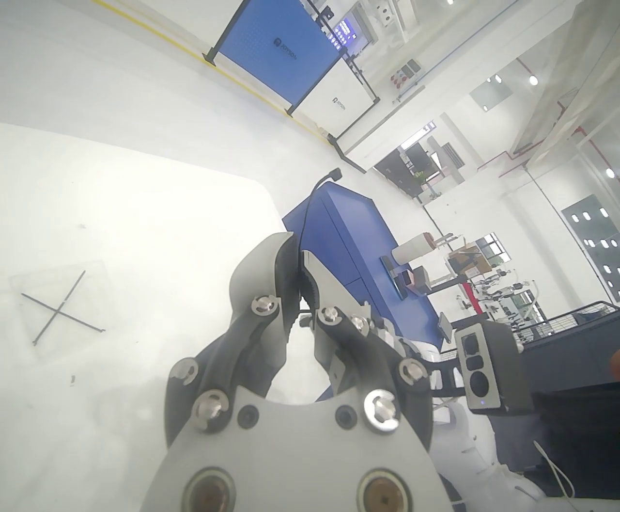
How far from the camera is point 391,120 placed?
12.663 ft

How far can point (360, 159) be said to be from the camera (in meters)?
4.448

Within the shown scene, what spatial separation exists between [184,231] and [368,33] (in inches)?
200.83

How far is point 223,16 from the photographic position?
2.137m

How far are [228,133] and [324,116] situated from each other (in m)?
2.429

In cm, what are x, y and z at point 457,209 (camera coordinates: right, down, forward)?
(407.9, -121.1, 594.0)

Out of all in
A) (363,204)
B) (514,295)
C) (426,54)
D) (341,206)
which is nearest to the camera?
(341,206)

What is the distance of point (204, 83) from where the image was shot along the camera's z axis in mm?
2155

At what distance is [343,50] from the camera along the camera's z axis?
2938 millimetres

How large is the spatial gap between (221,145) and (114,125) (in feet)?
2.557

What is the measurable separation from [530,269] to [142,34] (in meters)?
7.932

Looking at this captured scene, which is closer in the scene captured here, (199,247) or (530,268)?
(199,247)

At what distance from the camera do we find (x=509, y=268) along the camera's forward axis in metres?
5.424

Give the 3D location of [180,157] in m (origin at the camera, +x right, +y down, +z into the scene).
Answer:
(-0.791, -0.642, 1.488)

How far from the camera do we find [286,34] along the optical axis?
2.505m

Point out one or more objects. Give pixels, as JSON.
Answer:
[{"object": "clear sheet", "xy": [87, 291]}]

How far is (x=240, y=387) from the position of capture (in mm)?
66

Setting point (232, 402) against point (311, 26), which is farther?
point (311, 26)
